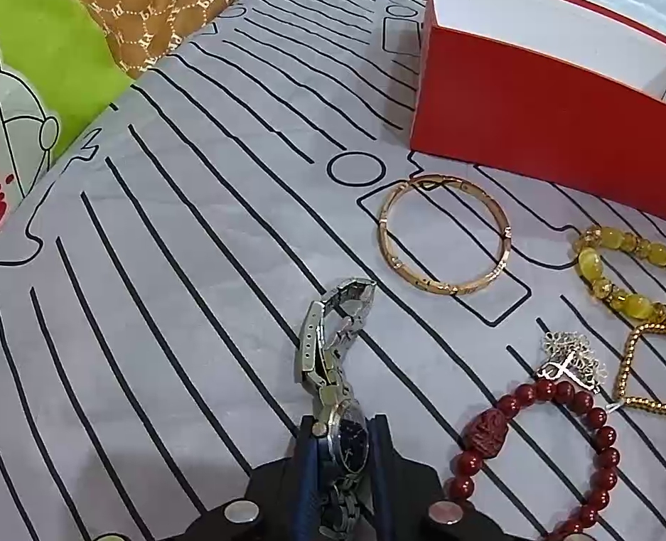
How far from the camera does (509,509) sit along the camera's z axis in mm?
110

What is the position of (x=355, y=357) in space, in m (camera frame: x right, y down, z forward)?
(0.007, 0.028, 0.139)

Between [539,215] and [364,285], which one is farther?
[539,215]

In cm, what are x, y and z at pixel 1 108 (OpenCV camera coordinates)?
(-16.2, -8.5, 15.9)

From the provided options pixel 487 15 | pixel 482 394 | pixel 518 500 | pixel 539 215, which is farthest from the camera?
pixel 487 15

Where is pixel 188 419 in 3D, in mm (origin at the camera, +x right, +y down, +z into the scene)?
(-45, 45, 123)

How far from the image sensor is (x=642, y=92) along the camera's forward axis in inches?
5.67

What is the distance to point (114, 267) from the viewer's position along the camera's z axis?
0.154m

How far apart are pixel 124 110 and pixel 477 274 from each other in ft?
0.675

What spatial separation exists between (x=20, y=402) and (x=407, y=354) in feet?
0.450

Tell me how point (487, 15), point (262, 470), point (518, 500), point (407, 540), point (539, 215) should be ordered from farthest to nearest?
point (487, 15) > point (539, 215) > point (518, 500) > point (262, 470) > point (407, 540)

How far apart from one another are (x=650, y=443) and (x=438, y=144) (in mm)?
158

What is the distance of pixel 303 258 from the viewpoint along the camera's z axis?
0.528 feet

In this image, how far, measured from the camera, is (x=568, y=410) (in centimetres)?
13.0

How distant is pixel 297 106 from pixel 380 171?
0.215 ft

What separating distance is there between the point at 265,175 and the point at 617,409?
0.561 ft

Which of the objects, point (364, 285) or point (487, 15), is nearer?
point (364, 285)

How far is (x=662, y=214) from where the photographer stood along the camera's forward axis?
189 millimetres

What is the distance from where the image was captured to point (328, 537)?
0.343ft

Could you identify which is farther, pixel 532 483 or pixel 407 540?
pixel 532 483

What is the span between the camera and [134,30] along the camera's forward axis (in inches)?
12.56

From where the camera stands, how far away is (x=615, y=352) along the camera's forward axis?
0.143 metres

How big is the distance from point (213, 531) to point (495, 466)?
0.092m
